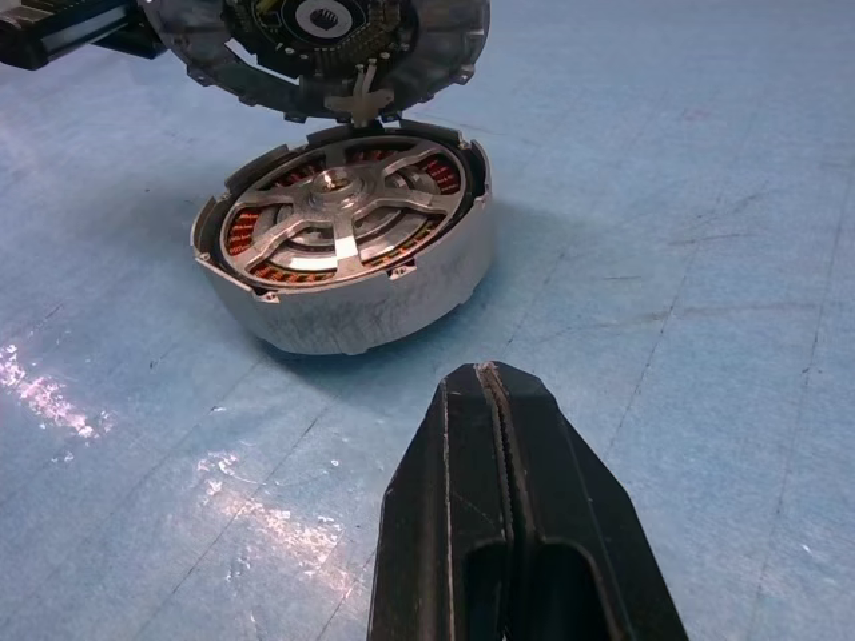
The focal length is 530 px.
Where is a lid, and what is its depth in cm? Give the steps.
Location: (321, 34)
Edge pixels: (185, 62), (474, 62)
Apparent span = 474 − 185 = 289 px
True span ≈ 9.9 cm
Depth = focal length × true span / apparent span = 530 × 9.9 / 289 = 18.2 cm
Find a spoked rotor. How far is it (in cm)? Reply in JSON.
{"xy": [339, 200], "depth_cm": 17.6}
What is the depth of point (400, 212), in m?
0.168
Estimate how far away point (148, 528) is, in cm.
14.0
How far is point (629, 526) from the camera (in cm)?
6.3
